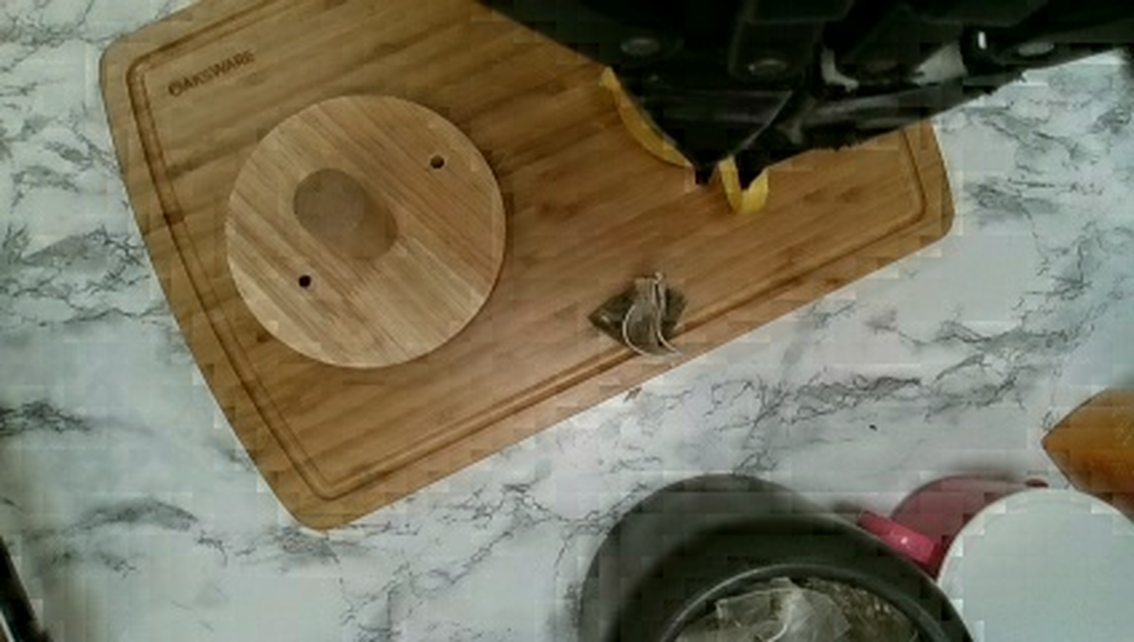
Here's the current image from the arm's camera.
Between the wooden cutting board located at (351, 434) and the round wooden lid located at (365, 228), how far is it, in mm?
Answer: 126 millimetres
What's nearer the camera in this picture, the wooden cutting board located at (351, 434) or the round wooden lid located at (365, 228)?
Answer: The round wooden lid
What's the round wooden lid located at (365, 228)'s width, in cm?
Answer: 14 centimetres
